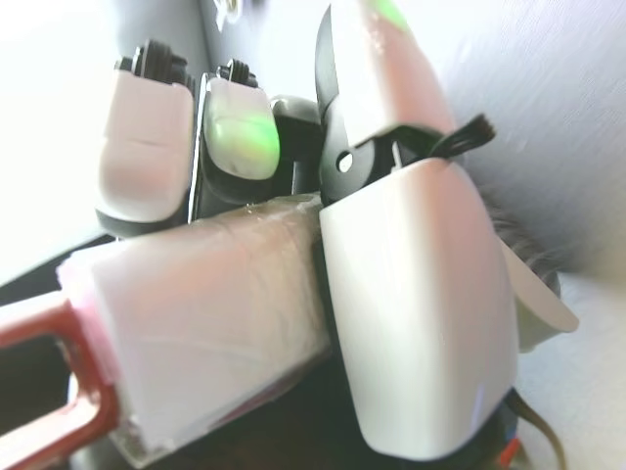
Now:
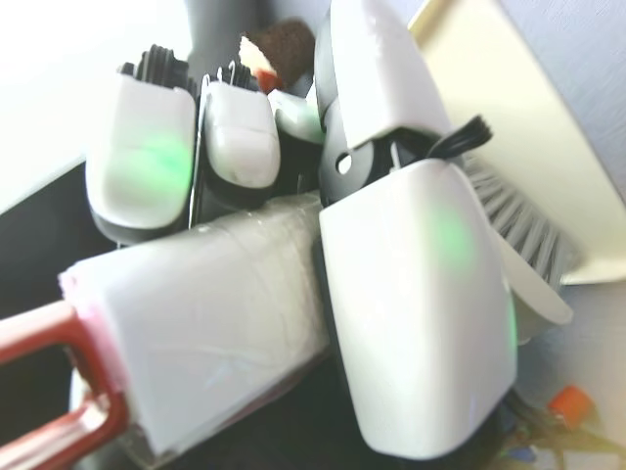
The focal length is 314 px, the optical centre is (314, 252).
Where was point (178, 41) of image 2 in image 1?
hidden
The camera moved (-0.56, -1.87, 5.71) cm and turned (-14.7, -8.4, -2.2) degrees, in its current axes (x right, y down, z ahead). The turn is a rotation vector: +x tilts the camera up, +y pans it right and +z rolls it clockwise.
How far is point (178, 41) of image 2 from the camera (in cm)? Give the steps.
In image 1: hidden, so can't triangulate
Estimated depth ≈ 30.4 cm
